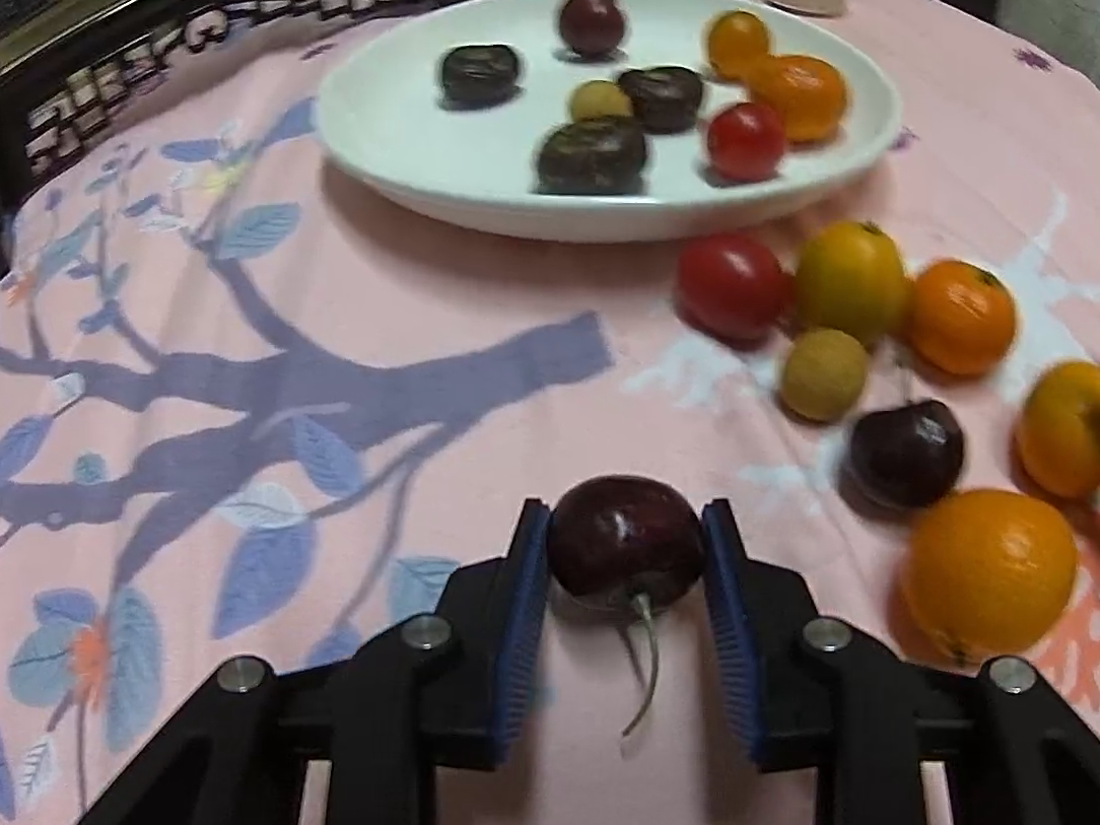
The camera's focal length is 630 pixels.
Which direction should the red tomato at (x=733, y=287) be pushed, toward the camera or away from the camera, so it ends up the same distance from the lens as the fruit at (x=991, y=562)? toward the camera
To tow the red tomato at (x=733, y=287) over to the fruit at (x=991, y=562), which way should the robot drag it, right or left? right
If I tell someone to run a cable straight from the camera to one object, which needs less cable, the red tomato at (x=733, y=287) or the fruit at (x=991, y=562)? the fruit
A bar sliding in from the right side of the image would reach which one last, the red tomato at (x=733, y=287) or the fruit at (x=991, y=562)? the red tomato
